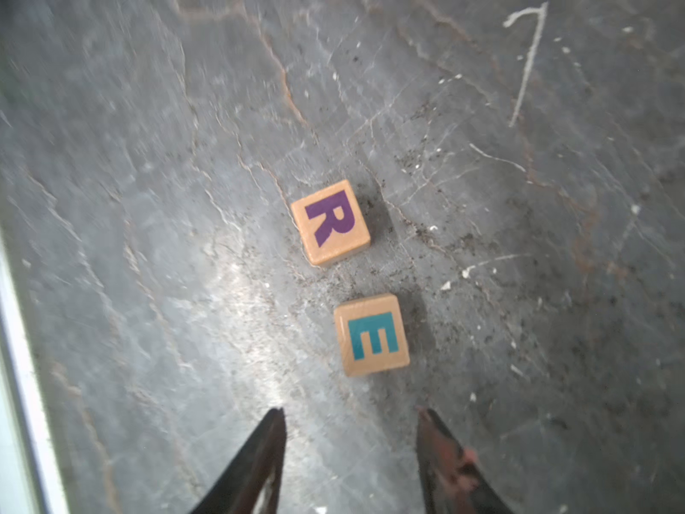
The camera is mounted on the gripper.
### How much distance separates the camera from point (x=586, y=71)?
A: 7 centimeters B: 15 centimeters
B

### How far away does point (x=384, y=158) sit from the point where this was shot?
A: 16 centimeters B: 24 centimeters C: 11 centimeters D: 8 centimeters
A

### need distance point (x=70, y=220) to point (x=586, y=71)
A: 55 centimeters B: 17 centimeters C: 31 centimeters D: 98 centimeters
C

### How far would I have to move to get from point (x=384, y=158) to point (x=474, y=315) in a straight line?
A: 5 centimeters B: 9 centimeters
B

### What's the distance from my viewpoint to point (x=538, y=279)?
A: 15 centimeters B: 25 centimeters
A

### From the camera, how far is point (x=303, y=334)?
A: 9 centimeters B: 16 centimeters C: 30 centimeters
B

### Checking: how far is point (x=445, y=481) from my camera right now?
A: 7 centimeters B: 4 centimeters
A

